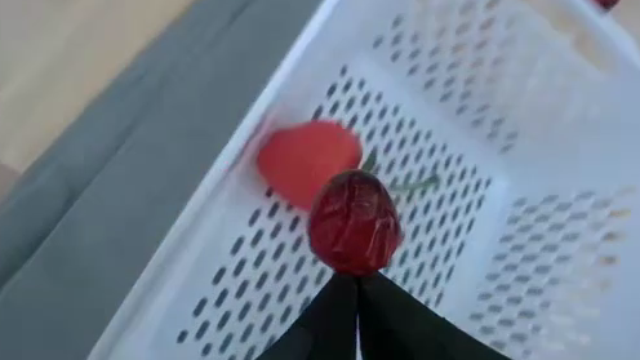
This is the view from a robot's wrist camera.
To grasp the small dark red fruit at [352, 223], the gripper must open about 22 mm.
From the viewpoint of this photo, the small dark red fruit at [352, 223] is 92 mm away.
